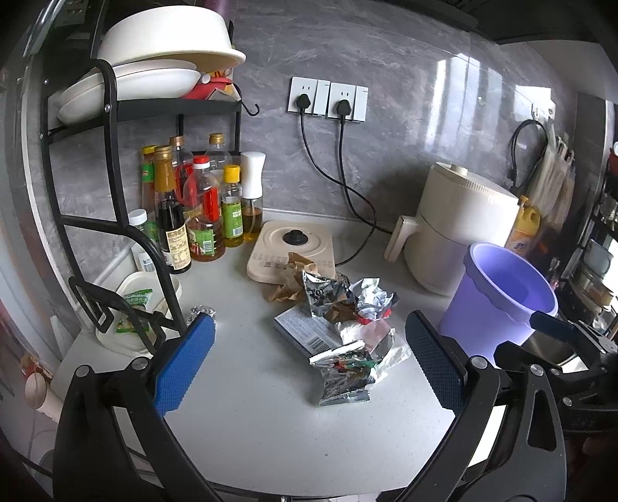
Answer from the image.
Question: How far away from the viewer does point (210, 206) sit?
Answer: I'd say 42.8 centimetres.

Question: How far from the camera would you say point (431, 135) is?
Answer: It's about 48.9 centimetres away.

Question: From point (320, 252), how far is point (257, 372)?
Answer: It comes to 28.9 centimetres.

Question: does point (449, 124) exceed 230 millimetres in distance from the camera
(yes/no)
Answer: Yes

